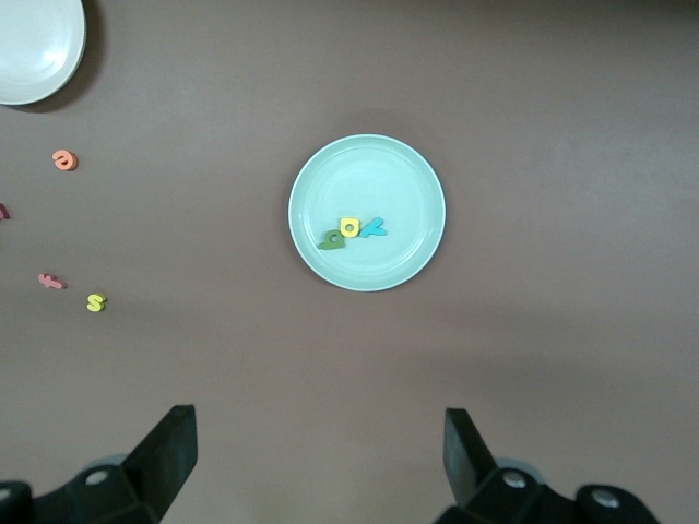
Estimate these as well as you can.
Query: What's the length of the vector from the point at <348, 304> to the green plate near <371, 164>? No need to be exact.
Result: Approximately 19 centimetres.
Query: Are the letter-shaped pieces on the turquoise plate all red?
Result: No, the pieces on that plate are green, yellow and blue.
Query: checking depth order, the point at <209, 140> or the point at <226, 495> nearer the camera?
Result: The point at <209, 140>, by the look of it.
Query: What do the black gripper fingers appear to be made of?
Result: Possibly plastic or coated metal.
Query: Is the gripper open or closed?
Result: The gripper is open.
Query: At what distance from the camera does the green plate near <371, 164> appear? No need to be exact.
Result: It's 54 centimetres away.
